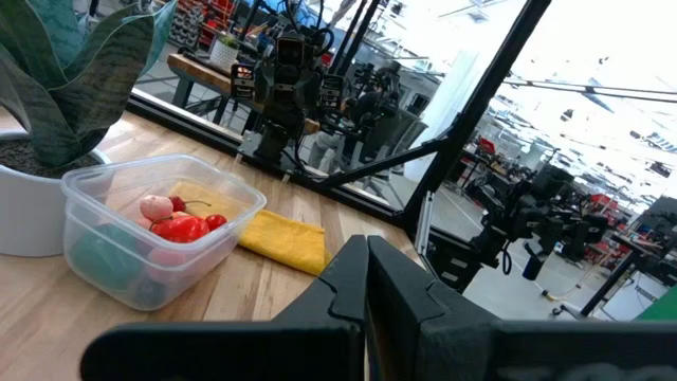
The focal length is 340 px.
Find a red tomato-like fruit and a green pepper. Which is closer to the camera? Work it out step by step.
Red tomato-like fruit: at (215, 217), depth: about 39.6 cm
Green pepper: at (99, 259), depth: about 27.1 cm
Compare the depths: 27.1 < 39.6
Closer: green pepper
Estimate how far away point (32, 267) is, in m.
0.28
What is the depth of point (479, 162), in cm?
457.1
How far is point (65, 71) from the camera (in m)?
0.25
